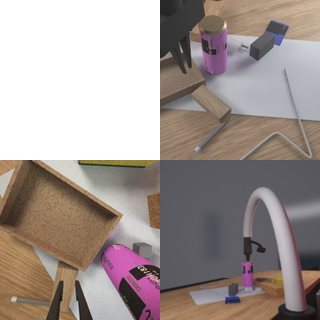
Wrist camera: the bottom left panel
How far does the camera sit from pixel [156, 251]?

Looks like 20.9 cm.

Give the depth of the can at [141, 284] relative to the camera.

10.3 cm or so.

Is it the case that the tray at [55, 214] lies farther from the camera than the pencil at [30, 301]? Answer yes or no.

no

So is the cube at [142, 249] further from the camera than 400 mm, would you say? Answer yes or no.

no

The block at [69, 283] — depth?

About 18.3 cm.

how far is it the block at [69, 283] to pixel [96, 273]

Around 5.4 cm, point to point.

